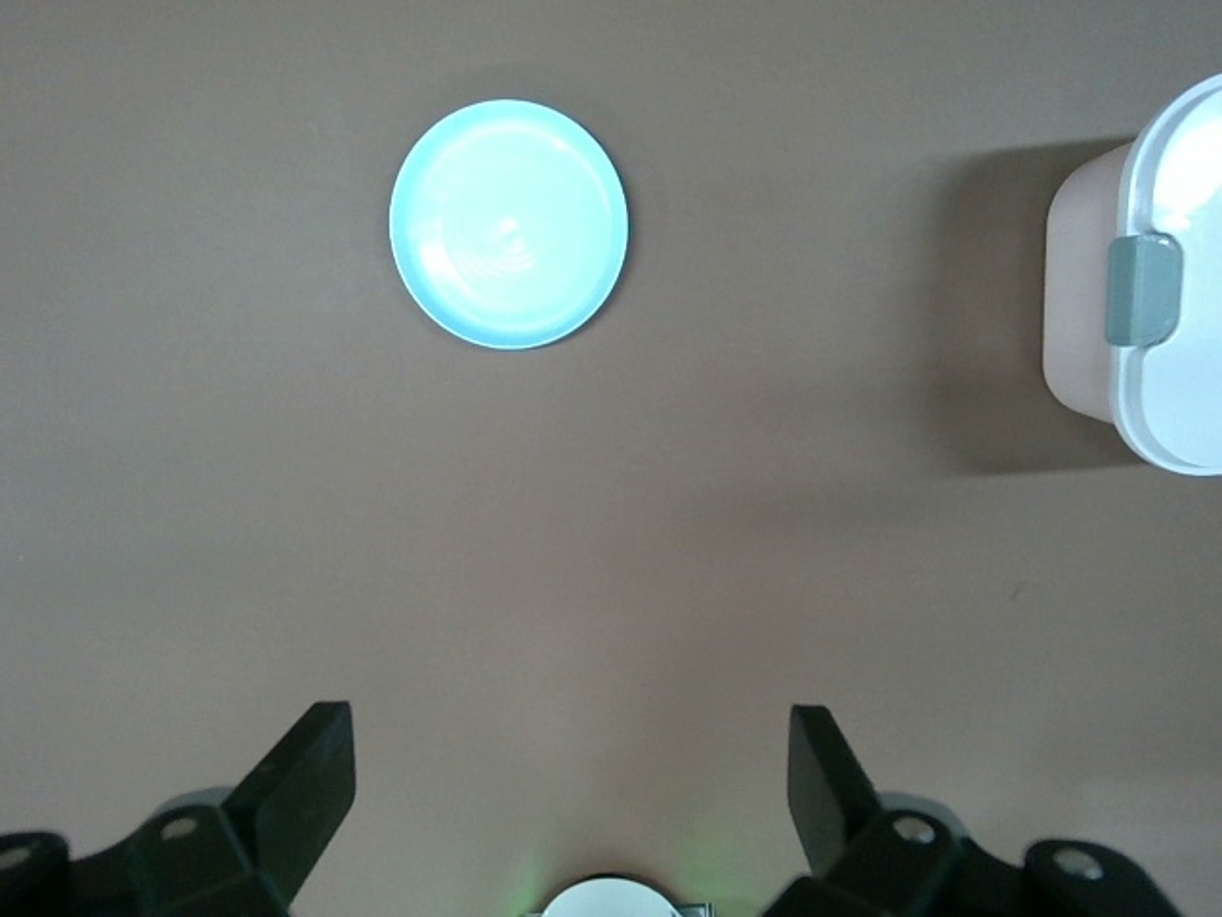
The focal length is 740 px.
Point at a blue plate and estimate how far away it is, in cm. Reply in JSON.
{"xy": [506, 201], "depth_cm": 57.7}
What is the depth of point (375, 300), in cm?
60.3
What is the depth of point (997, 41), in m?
0.55
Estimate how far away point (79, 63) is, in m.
0.57
